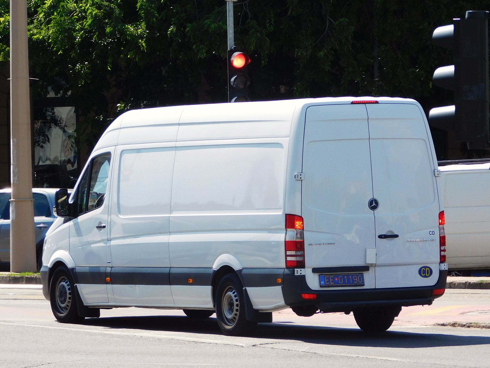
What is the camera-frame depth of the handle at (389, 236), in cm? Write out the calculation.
Edge pixels: (377, 236), (398, 236)
Actual span across the view ≈ 22.8 cm
Span in the image = 398 − 377 = 21 px
Focal length ≈ 3740 px
Distance = focal length × actual span / span in the image = 3740 × 22.8 / 21 = 4060.6 cm
